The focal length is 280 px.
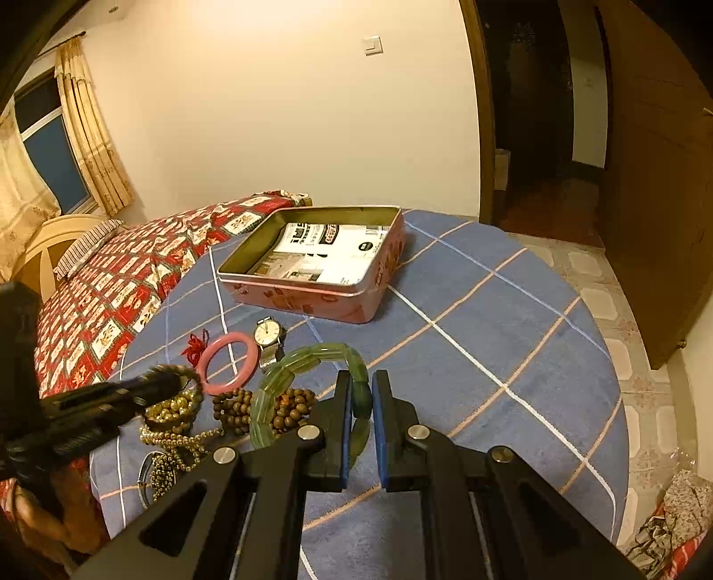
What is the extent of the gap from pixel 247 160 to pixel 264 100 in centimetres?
43.7

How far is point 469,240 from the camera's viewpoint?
30.6cm

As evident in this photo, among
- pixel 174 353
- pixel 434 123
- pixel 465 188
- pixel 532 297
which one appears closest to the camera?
pixel 532 297

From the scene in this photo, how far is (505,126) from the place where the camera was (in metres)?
1.87

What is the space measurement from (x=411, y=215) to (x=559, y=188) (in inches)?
89.02

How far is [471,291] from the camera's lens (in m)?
0.25

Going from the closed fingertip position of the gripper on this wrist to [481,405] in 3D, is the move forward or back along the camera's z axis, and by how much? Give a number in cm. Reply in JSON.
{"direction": "forward", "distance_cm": 4.6}

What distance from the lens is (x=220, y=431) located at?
0.657ft

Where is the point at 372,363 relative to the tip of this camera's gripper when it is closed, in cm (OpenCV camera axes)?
(1.0, 1.0, 9.8)

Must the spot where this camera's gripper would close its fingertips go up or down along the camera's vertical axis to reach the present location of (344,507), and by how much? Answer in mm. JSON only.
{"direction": "down", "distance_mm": 95}

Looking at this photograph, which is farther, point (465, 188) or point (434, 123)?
point (465, 188)

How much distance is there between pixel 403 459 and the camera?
0.07 meters

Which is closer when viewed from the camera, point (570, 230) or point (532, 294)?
point (532, 294)

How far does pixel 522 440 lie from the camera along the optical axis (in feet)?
0.48

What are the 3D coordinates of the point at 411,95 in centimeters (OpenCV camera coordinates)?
(23.9, -96.4, 96.0)

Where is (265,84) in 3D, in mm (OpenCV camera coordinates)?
(-515, -1224, 1069)

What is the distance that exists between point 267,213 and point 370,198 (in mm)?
1010

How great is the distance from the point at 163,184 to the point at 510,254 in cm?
263.7

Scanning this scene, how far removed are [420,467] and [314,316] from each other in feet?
0.76

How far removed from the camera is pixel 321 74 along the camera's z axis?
983 millimetres

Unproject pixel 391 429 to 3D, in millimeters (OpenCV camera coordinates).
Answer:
(10, 36, 76)

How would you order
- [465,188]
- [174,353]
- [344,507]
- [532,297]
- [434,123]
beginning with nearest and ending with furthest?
[344,507] < [532,297] < [174,353] < [434,123] < [465,188]

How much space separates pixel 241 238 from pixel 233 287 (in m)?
0.19

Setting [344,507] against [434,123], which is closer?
[344,507]

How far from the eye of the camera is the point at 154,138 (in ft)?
4.79

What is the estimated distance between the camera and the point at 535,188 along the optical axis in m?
1.72

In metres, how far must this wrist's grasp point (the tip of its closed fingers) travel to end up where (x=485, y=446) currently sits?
0.10
